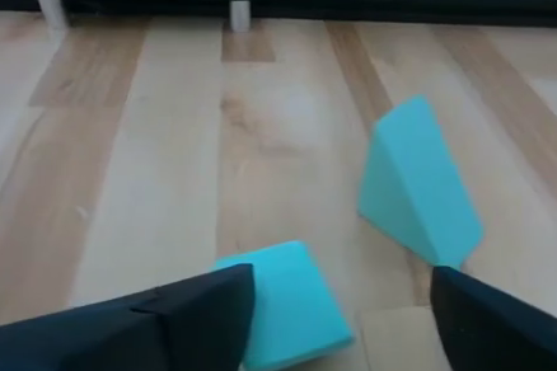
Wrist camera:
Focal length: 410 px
What left/right and up/down correction puts the wedge at (417, 184) dead ahead of the jaws? 1.1 inches right; 0.7 inches up
How far in the gripper's pointing direction does the wedge at (417, 184) lie beyond the fingertips? around 1.5 inches
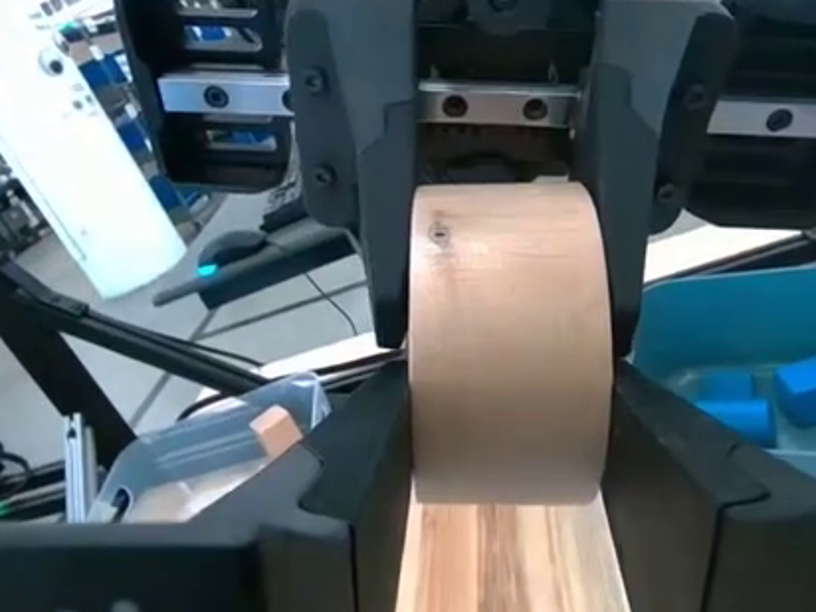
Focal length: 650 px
What left/right and up/down correction puts the tan wooden block at (506, 335) dead ahead of the jaws? 0.0 inches right; 0.5 inches up
